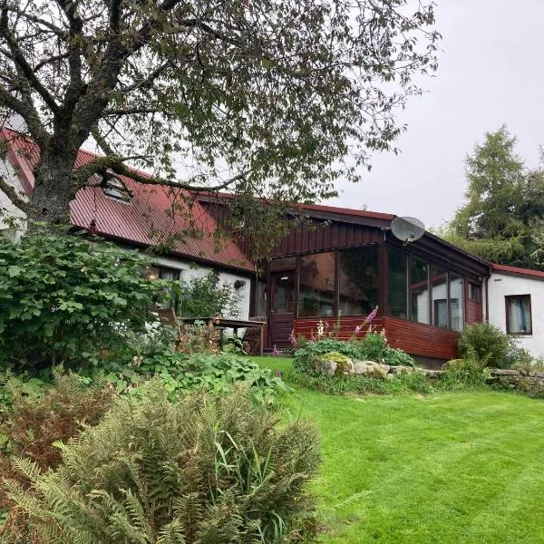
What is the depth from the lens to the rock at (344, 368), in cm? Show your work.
Edges: (336, 368), (354, 368)
Actual size across the view ≈ 28.0 cm
Size in the image = 354 − 336 = 18 px
Focal length ≈ 520 px
Distance from the camera = focal length × actual size / size in the image = 520 × 28.0 / 18 = 808.9 cm
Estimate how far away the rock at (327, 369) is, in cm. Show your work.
Edges: (315, 367), (337, 367)
Actual size across the view ≈ 34.1 cm
Size in the image = 337 − 315 = 22 px
Distance from the camera = focal length × actual size / size in the image = 520 × 34.1 / 22 = 806.0 cm
